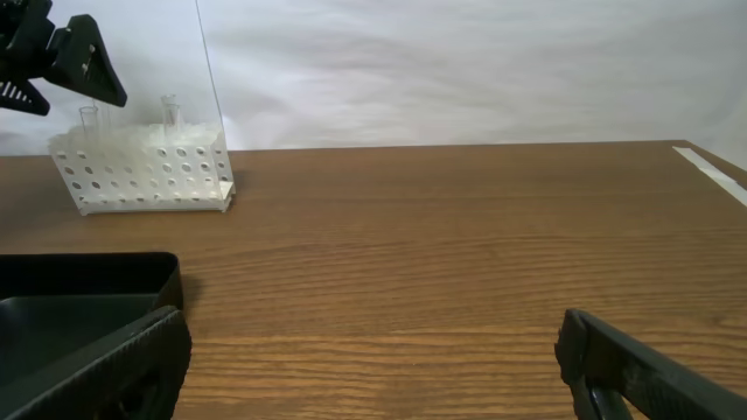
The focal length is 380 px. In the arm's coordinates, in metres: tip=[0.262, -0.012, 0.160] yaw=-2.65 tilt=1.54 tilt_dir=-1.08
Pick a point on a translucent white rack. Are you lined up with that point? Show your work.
Translucent white rack: at (135, 168)
Where the gripper would land if it went straight down: below the picture
Error right in the picture: about -0.283 m
Error up in the picture: about 0.332 m
Picture right, in the arm's axes = (cos(yaw), sin(yaw)) = (cos(-2.65), sin(-2.65)) = (-0.882, -0.472)
Picture up, in the arm's axes = (-sin(yaw), cos(yaw)) = (0.472, -0.882)
Move = error right * picture right + error up * picture up = -0.283 * (-0.882, -0.472) + 0.332 * (0.472, -0.882) = (0.406, -0.159) m
New position = tip + move = (0.262, -0.012) + (0.406, -0.159) = (0.668, -0.171) m
Length of the move = sqrt(0.406^2 + (-0.159)^2) = 0.436 m
Lined up (within 0.02 m)? 0.436 >= 0.02, so no
